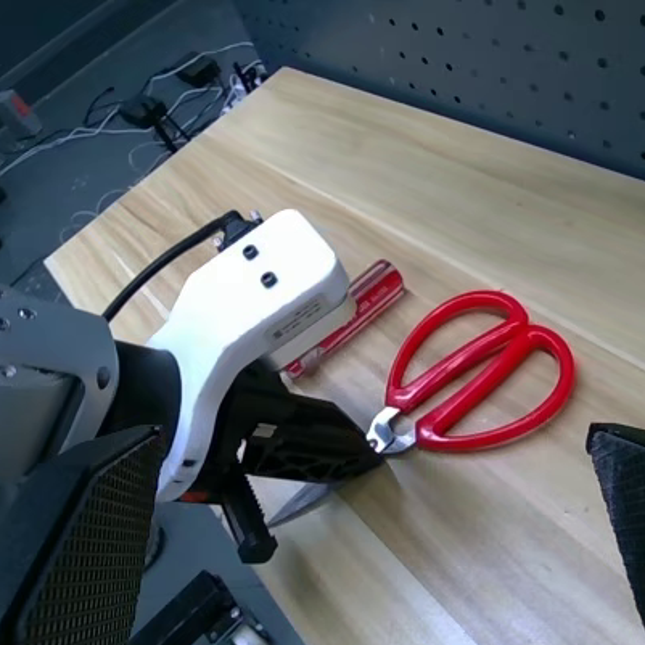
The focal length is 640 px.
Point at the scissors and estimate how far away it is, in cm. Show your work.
Pixel: (515, 338)
Edges: (390, 374), (575, 366)
Size in the image = √((575 − 390)² + (374 − 366)²) = 185 px
Actual size ≈ 8.8 cm
Distance = focal length × actual size ÷ size in the image = 640 × 8.8 ÷ 185 = 30.4 cm
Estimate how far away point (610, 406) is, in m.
0.272
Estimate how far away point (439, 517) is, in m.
0.275
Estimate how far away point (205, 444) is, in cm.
21.9
